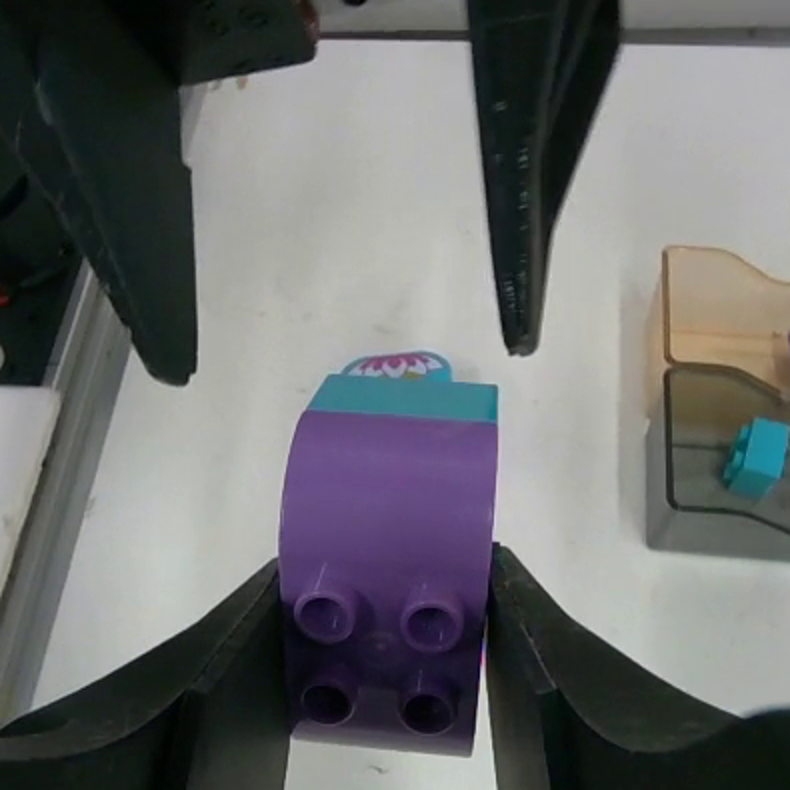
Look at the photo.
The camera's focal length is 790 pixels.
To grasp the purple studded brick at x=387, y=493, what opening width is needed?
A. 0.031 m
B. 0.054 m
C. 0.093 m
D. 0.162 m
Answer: A. 0.031 m
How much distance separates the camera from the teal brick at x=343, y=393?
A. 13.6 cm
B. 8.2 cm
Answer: A. 13.6 cm
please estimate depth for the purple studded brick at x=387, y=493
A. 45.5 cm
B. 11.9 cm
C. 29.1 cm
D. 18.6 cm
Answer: B. 11.9 cm
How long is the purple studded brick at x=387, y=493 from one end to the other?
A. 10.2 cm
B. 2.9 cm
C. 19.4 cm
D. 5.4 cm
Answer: D. 5.4 cm
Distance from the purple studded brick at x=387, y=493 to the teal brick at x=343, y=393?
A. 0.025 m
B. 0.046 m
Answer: A. 0.025 m
